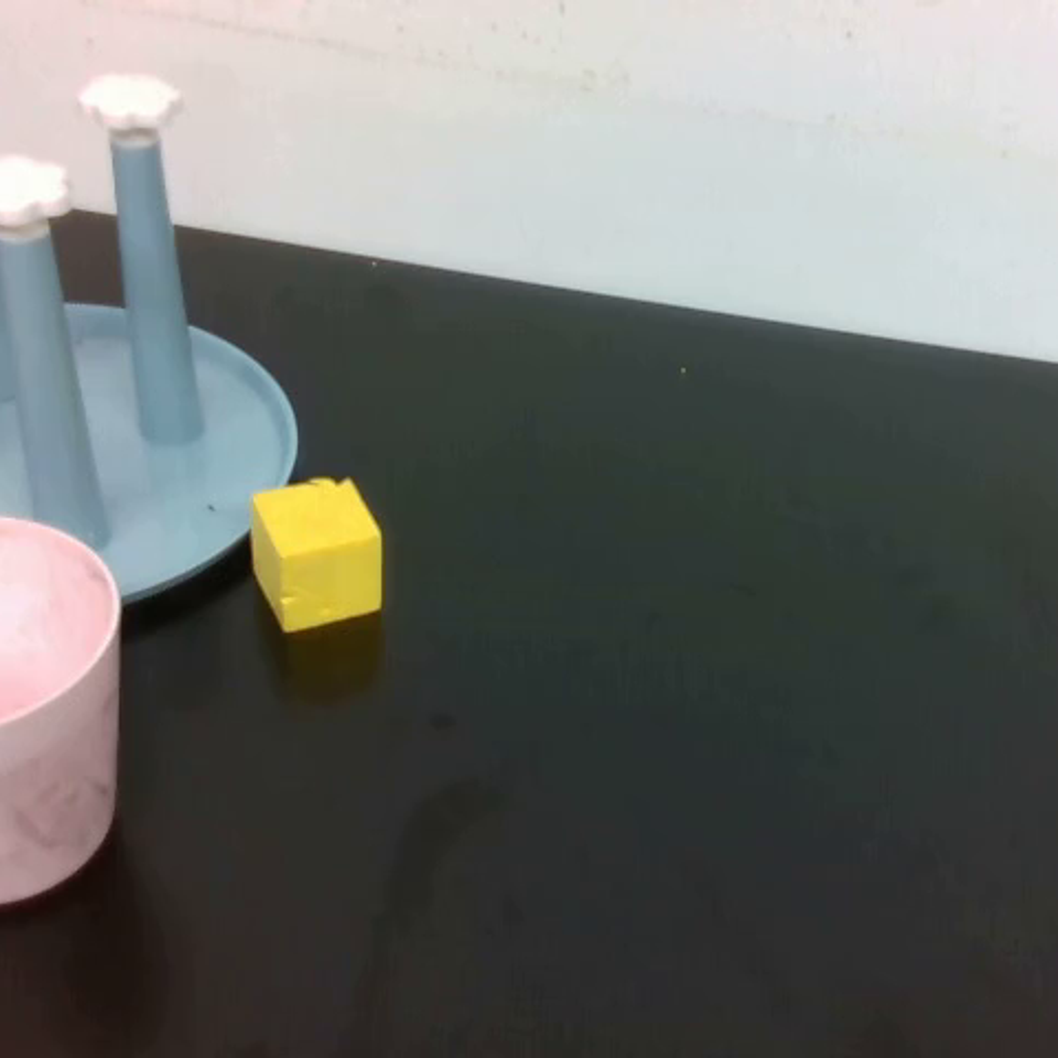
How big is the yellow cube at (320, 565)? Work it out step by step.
Real size ≈ 3.8 cm
Edges: (301, 484), (334, 623)
Size in pixels = √((334 − 301)² + (623 − 484)²) = 143 px
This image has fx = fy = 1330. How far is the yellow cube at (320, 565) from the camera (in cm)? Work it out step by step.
Distance from the camera = focal length × real size / size in pixels = 1330 × 3.8 / 143 = 35.3 cm
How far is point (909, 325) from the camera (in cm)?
49.7
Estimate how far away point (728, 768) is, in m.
0.326
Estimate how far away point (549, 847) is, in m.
0.300
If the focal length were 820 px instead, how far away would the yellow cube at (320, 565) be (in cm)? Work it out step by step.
Distance from the camera = focal length × real size / size in pixels = 820 × 3.8 / 143 = 21.8 cm
